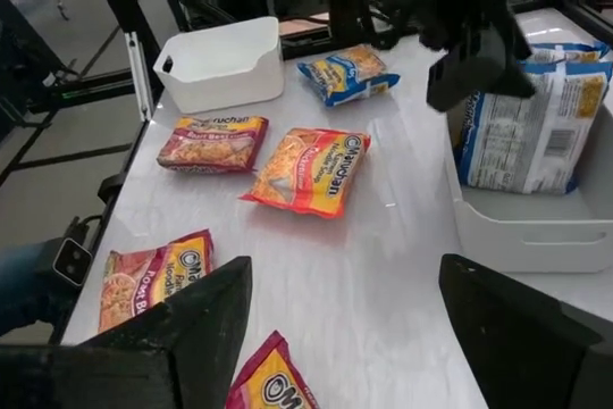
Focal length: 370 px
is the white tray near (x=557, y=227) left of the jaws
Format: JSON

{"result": false}

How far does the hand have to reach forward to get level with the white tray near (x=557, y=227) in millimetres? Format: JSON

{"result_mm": 144}

